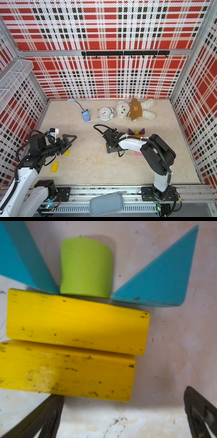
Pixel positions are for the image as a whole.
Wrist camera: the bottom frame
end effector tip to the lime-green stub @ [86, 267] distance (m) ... 0.09
